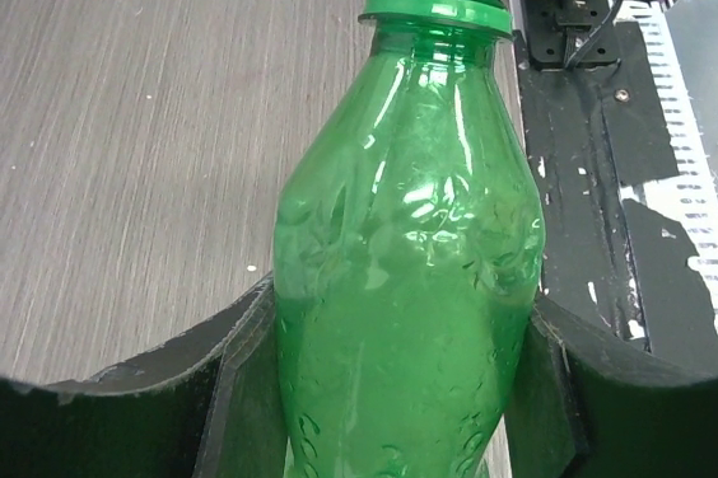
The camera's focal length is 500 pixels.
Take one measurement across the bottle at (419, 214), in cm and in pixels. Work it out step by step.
Physical size ≈ 5.5 cm
Opposite edges: (278, 214), (541, 214)
Apparent size = 541 - 278 = 263 px
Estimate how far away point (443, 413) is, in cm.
9.8
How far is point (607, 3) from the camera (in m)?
0.409
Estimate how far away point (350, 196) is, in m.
0.094
